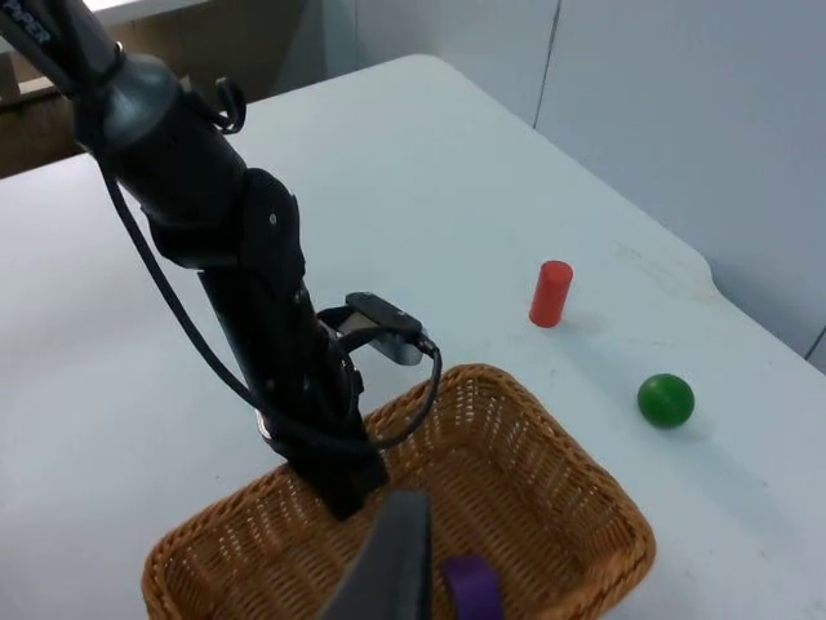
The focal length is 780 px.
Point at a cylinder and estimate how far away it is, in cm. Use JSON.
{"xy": [551, 292], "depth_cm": 70.8}
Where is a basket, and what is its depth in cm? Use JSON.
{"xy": [516, 491], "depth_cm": 60.6}
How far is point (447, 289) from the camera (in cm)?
76.7
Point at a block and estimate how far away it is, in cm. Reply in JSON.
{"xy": [474, 588], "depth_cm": 51.9}
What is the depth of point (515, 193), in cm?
88.2
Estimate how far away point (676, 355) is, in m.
0.729
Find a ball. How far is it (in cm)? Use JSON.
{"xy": [667, 399], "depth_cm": 64.5}
